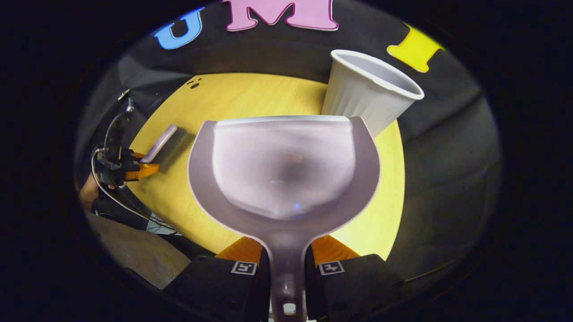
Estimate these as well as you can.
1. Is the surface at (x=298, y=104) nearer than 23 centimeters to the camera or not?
No.
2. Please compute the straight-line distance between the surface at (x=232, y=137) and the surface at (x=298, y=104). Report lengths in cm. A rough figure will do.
30 centimeters.
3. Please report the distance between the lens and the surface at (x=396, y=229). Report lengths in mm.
258 millimeters.
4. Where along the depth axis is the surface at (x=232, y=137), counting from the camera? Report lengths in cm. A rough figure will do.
17 centimeters.
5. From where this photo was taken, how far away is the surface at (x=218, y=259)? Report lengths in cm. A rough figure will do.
7 centimeters.
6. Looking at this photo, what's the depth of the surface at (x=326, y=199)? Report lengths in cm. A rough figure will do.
16 centimeters.
